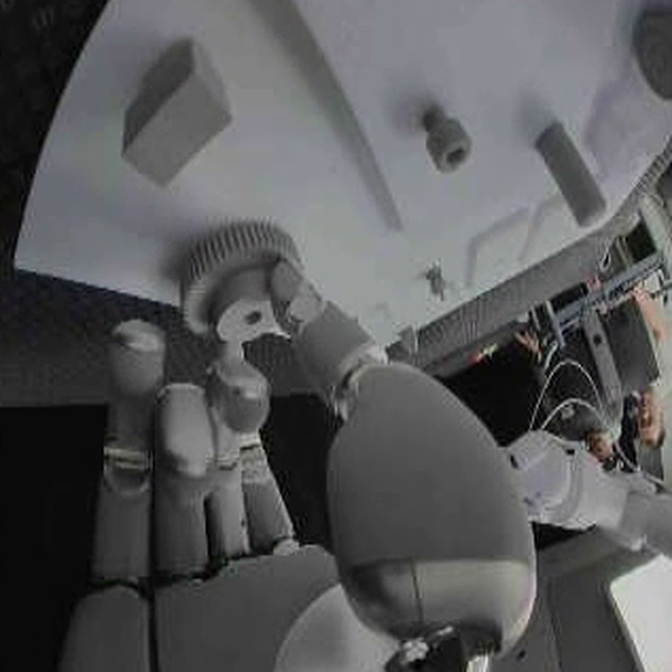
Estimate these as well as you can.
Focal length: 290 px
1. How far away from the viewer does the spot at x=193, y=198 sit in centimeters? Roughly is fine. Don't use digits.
Nine centimetres
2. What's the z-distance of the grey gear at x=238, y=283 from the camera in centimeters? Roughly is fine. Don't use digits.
Eleven centimetres
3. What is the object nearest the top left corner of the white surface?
A grey rectangular block
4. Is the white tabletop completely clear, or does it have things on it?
It has things on it
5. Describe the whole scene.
A grey robot hand with jointed fingers is reaching toward a toothed, gear-like part at the edge of a white tabletop. A rectangular block, a bolt-like part, a cylindrical peg and a few other small items are spread over the table. At the right, part of another robot arm, some cables and equipment can be seen in the background.
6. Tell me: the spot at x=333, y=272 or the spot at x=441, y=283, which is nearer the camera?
The spot at x=333, y=272
